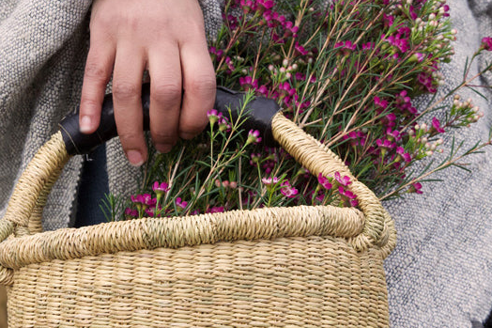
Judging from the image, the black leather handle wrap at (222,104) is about 14.6 centimetres long.
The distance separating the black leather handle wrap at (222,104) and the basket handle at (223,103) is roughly 0.1 centimetres.
